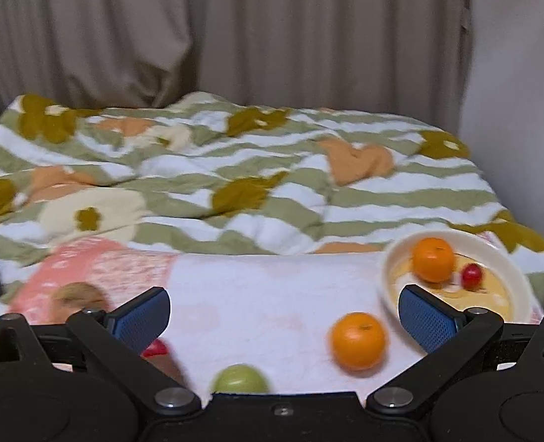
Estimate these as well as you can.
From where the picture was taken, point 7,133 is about 98 cm away.
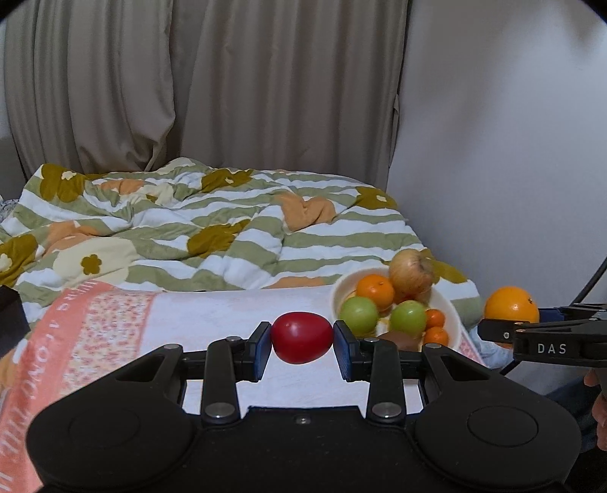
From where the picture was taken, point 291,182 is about 120 cm away.
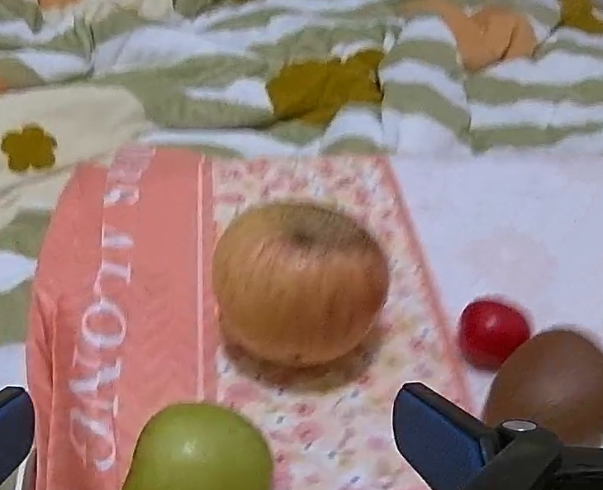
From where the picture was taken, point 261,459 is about 19 cm away.
